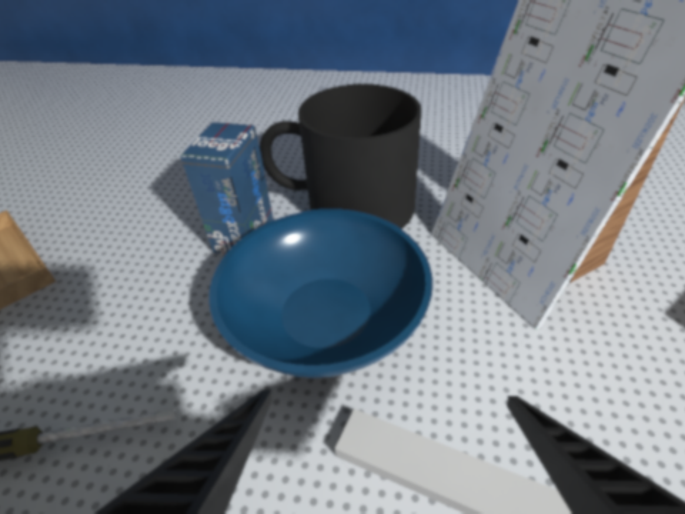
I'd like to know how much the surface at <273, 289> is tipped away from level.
31°
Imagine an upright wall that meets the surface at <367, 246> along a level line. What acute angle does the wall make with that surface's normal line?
43°
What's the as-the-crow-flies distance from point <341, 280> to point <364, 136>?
14.2 centimetres
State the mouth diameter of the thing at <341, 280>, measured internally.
13.0 centimetres
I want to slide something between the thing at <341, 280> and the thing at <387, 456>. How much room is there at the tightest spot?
2.0 centimetres
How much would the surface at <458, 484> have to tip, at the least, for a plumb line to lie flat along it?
90°
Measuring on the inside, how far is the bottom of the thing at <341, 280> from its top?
3.4 centimetres
